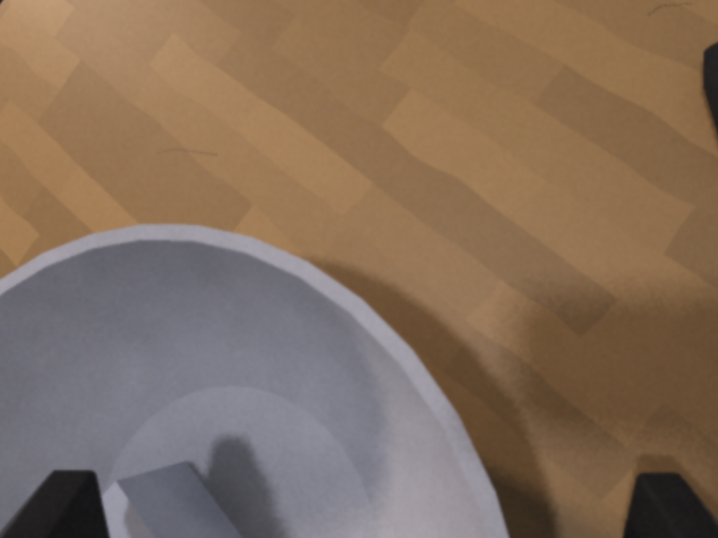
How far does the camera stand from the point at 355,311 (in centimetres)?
9.1

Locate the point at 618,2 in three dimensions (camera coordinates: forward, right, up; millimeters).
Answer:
(124, 59, 61)

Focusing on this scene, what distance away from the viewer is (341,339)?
105 millimetres

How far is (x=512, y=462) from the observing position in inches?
4.57

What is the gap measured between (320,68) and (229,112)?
0.092ft

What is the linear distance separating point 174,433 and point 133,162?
7.7cm

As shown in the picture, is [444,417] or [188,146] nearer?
[444,417]

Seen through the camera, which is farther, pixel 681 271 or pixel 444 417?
pixel 681 271

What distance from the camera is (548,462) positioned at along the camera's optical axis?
114mm

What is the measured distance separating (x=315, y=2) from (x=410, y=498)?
126 millimetres

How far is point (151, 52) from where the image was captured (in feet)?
0.540

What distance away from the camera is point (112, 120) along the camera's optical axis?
165mm

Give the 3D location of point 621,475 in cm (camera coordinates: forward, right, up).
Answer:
(10.9, 5.3, -4.2)

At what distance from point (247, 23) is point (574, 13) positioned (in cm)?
8.7

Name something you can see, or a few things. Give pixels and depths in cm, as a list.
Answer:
- bowl (224, 402): 13.5 cm
- cube (164, 527): 11.3 cm

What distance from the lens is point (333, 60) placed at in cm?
14.5

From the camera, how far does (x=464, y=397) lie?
121 mm
